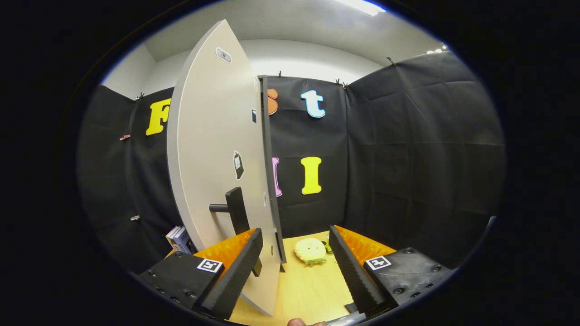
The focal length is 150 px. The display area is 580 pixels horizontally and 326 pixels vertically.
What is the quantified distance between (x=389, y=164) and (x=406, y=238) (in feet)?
1.735

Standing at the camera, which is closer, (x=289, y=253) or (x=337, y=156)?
(x=289, y=253)

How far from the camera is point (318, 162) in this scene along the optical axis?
978 mm

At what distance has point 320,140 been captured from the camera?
3.168 feet

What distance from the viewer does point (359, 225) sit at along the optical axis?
3.143 feet

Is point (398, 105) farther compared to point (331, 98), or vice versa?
point (331, 98)

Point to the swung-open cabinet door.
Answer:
(217, 172)

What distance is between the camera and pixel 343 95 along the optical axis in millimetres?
989

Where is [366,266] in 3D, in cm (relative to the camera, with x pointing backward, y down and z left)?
(-6.2, 6.8, -4.4)

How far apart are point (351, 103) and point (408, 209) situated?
90.7 cm

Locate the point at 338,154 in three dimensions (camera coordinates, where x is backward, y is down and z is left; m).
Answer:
(-1.008, -0.115, -0.314)

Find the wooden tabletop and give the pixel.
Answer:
[308, 290]

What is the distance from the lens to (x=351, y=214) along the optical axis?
3.353ft

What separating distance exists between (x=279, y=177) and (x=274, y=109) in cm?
49.5

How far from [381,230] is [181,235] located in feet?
3.714

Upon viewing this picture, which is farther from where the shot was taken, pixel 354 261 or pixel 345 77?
pixel 345 77

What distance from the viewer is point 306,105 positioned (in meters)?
0.918

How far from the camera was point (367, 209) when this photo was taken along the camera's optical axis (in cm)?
90.0

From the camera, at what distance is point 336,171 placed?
101.7 cm
